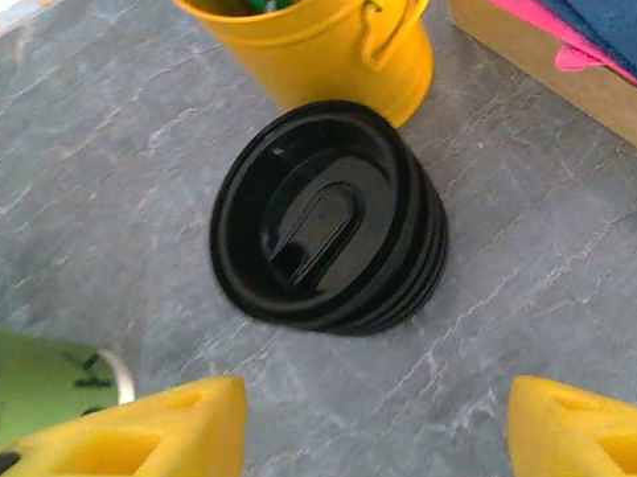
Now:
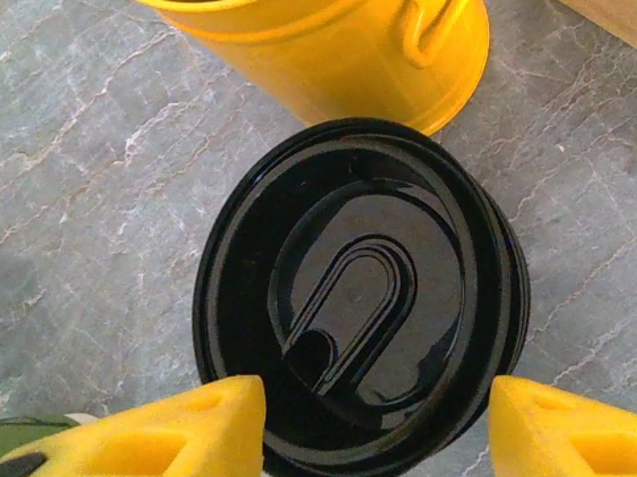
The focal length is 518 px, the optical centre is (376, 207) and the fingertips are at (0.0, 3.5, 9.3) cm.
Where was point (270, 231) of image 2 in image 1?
[266, 181]
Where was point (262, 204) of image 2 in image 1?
[260, 161]
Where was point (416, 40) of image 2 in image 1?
[371, 52]
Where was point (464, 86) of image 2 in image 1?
[412, 98]
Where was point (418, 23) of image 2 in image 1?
[372, 40]
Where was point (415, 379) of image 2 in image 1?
[362, 270]
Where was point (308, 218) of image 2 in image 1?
[293, 175]
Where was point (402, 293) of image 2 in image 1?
[354, 216]
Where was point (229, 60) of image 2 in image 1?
[246, 62]
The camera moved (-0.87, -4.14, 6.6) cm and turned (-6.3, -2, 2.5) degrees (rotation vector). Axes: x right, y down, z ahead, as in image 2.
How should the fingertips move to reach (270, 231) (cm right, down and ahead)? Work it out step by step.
In image 1: (266, 181)
Lens distortion: small
With the camera's turn undone = (266, 181) rotated by (6.3, 2, -2.5) degrees = (281, 128)
Parallax in y = 128 − 231 = -103 px
Pixels from centre = 128 − 207 = -79 px
Depth = (focal length × move down − pixels from centre × move ahead) / parallax = (518 × (-4.14) − (-79) × 6.6) / (-103) = (-2144.52 − (-521.4)) / (-103) = -1623.12 / (-103) = 15.8 cm
Right of the camera = (x − centre x) × depth / focal length = (270 − 376) × 15.8 / 518 = -3.2 cm
Down from the camera = (y − centre y) × depth / focal length = (231 − 207) × 15.8 / 518 = 0.7 cm
From the fingertips = (right, down, depth) − fingertips = (-3.2, 0.7, 15.8) − (0.0, 3.5, 9.3) = (-3.2, -2.8, 6.5) cm
Between the fingers? no
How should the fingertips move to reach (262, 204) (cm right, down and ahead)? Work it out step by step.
In image 1: (260, 161)
Lens distortion: small
With the camera's turn undone = (260, 161) rotated by (6.3, 2, -2.5) degrees = (274, 108)
Parallax in y = 108 − 204 = -96 px
Pixels from centre = 108 − 207 = -99 px
Depth = (focal length × move down − pixels from centre × move ahead) / parallax = (518 × (-4.14) − (-99) × 6.6) / (-96) = (-2144.52 − (-653.4)) / (-96) = -1491.12 / (-96) = 15.5 cm
Right of the camera = (x − centre x) × depth / focal length = (262 − 376) × 15.5 / 518 = -3.4 cm
Down from the camera = (y − centre y) × depth / focal length = (204 − 207) × 15.5 / 518 = -0.1 cm
From the fingertips = (right, down, depth) − fingertips = (-3.4, -0.1, 15.5) − (0.0, 3.5, 9.3) = (-3.4, -3.6, 6.2) cm
Between the fingers? no
